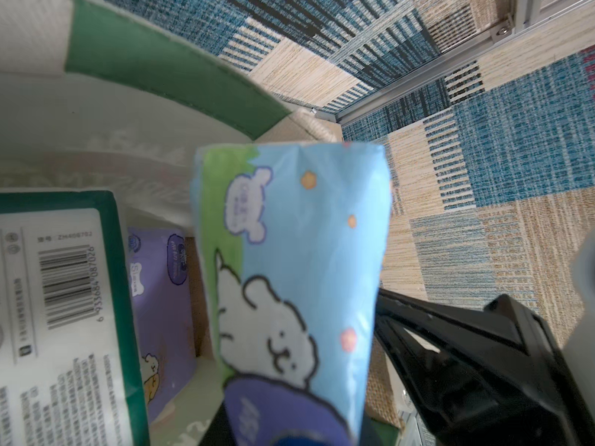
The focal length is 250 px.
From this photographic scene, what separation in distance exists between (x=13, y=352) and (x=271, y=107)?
132 millimetres

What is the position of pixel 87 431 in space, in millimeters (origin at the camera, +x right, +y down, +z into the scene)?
(-91, 85, 108)

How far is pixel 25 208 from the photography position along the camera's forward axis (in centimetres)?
9.8

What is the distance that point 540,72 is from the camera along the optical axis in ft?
1.46

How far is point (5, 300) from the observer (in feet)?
0.30

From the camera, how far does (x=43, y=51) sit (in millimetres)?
67

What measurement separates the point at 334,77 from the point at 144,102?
524 millimetres

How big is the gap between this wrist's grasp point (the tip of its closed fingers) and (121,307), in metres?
0.09

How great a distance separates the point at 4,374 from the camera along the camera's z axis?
0.298ft

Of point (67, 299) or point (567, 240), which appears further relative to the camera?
point (567, 240)

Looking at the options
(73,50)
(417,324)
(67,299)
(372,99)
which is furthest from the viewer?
(372,99)

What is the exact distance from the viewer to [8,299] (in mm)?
93

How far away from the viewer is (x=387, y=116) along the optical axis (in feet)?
2.04

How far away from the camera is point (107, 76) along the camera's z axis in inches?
3.14

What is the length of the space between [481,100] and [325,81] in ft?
1.04

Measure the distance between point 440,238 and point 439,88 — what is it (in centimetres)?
31.3

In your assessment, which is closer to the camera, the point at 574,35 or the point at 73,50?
the point at 73,50

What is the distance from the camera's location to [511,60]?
0.47m

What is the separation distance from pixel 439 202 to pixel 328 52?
1.272 ft

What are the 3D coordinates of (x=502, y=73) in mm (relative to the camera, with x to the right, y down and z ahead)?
(390, -269, 475)

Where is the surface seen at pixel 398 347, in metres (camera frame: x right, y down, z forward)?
(0.061, 0.071, 0.155)

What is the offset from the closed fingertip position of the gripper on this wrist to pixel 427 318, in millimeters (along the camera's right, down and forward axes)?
(74, 2, 46)

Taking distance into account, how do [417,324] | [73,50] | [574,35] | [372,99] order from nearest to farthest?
[73,50] → [417,324] → [574,35] → [372,99]

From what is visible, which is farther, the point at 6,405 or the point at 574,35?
the point at 574,35

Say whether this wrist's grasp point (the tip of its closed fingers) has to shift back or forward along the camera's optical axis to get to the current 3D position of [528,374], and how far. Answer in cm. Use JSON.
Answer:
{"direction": "forward", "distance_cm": 2.3}

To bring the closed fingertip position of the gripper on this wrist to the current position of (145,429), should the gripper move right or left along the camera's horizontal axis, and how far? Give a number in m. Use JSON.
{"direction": "left", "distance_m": 0.076}

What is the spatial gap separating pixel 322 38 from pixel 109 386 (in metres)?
0.48
